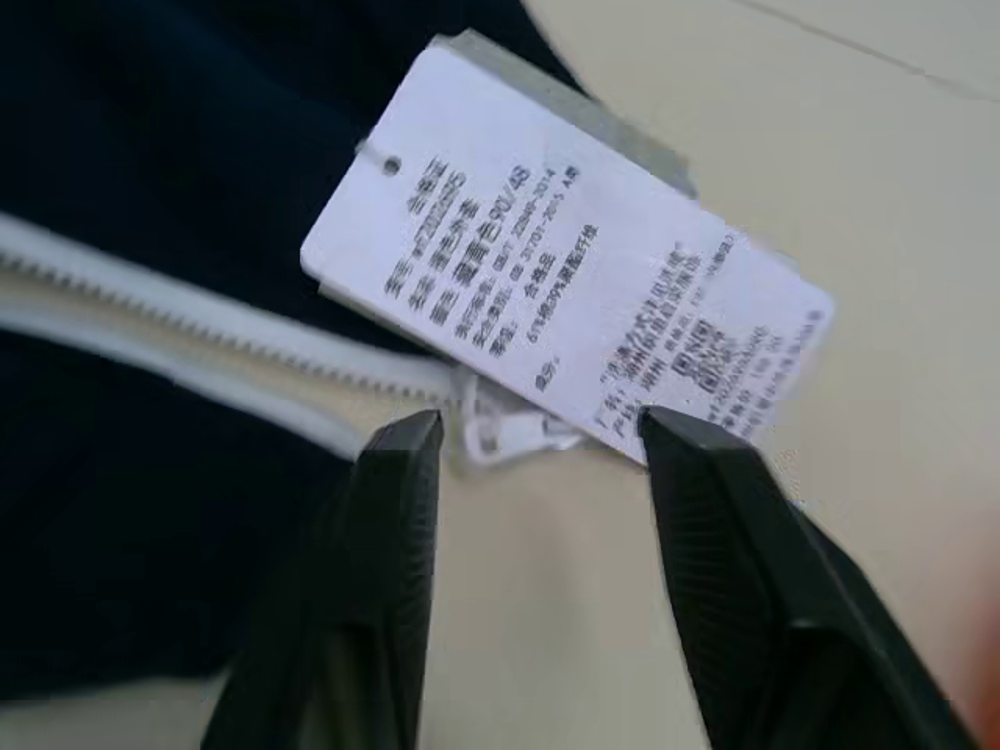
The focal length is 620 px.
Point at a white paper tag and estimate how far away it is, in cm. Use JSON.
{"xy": [519, 246], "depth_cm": 14.0}
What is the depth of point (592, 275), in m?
0.14
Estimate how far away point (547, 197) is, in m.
0.14
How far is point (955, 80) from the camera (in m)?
0.24
